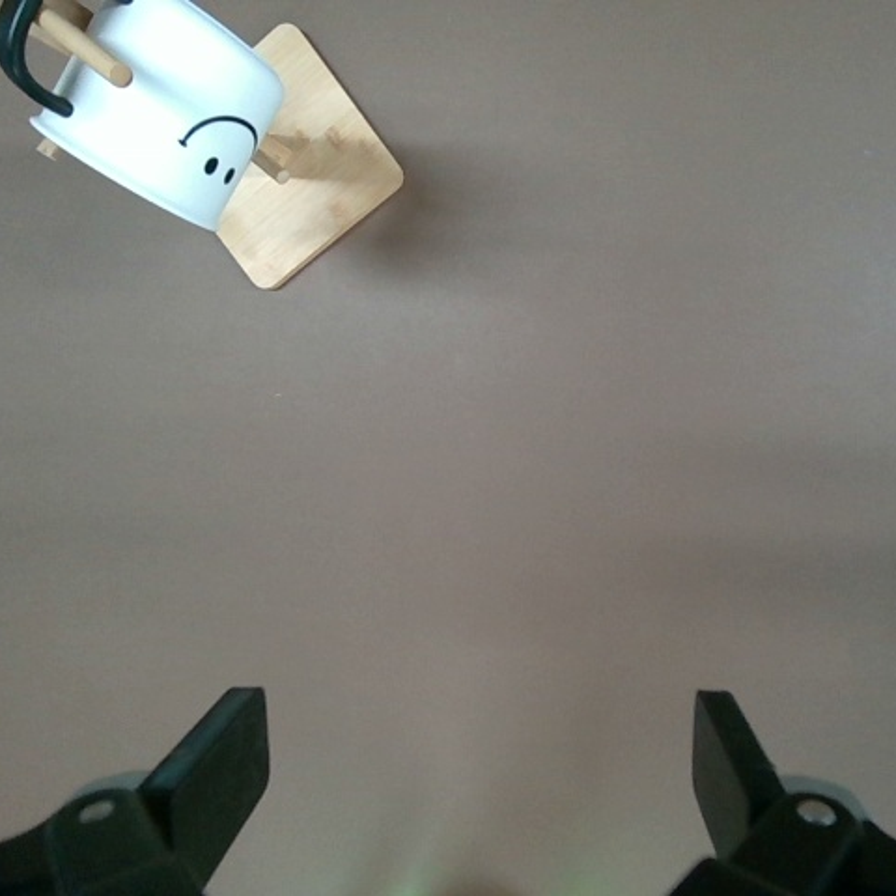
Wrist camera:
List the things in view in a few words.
White mug, wooden mug stand, gripper fingers, plain surface
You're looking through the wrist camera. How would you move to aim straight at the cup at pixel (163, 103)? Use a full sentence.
Pointing the fingers straight at the cup at pixel (163, 103) calls for a shift of 16.0 cm to the left and 21.1 cm up.
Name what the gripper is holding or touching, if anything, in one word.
Nothing
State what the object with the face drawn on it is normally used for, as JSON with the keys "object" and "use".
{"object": "mug", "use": "holding drinks"}
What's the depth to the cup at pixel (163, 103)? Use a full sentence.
The camera's distance to the cup at pixel (163, 103) comes out to 33.4 cm.
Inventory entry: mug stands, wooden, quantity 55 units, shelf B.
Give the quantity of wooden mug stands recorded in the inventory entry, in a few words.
55 units
